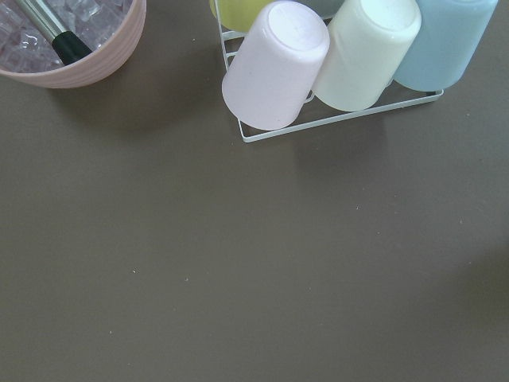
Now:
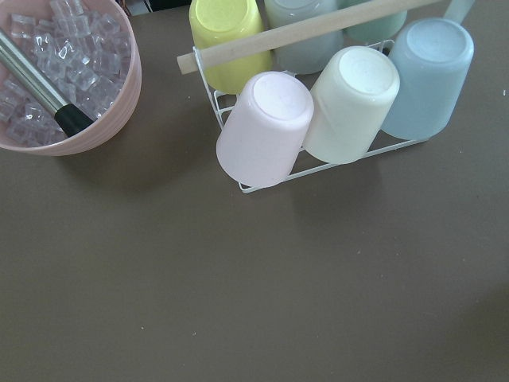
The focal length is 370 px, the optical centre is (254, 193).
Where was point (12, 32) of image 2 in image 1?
out of view
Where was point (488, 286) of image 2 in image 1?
[483, 249]
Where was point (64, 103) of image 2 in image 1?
[63, 29]
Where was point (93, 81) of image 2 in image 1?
[94, 12]
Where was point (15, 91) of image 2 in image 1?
[10, 16]
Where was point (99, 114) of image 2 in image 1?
[99, 45]
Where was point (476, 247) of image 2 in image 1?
[475, 210]
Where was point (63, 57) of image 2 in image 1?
out of view
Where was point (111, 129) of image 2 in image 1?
[111, 63]
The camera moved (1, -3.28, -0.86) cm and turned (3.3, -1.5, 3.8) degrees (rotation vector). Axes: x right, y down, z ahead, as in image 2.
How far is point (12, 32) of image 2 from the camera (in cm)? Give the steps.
Match in image 1: out of view, so can't triangulate
Estimated depth ≈ 42.0 cm
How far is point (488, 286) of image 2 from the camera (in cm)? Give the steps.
Match in image 1: (483, 249)
Lens distortion: small
With the camera's turn undone = (483, 249) rotated by (-3.3, 1.5, -3.8) degrees = (503, 256)
Disparity in y = 256 − 286 = -30 px
Pixels from centre = 256 − 193 = 63 px
Depth = (focal length × move down − pixels from centre × move ahead) ÷ disparity = (370 × (-3.28) − 63 × (-0.86)) ÷ (-30) = (-1213.6 − (-54.18)) ÷ (-30) = -1159.42 ÷ (-30) = 38.6 cm
